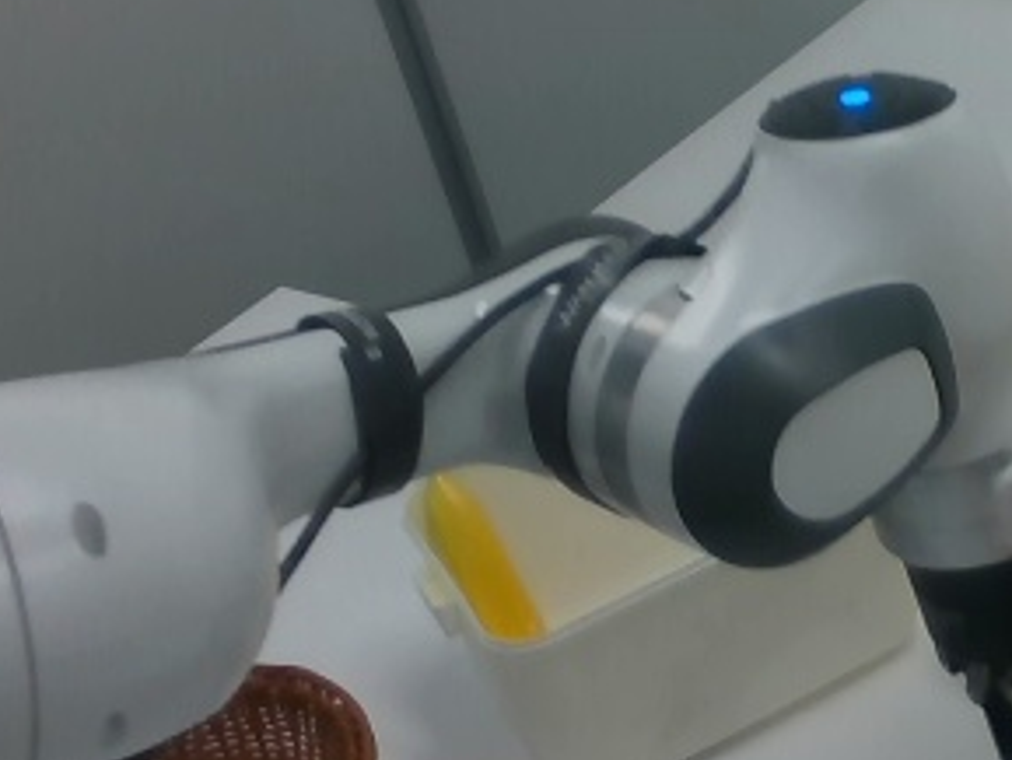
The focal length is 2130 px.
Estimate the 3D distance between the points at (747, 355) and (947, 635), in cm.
19.2
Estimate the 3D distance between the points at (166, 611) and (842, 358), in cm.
23.4
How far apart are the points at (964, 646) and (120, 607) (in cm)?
36.6
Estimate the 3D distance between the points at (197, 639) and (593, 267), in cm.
23.2
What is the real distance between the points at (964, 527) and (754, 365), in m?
0.134
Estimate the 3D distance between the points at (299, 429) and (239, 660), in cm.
12.7
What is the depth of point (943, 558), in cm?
79.0
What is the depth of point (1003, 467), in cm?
76.8
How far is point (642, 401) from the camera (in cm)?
69.6
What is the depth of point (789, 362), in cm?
68.5
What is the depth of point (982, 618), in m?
0.811
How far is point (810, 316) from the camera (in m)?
0.696
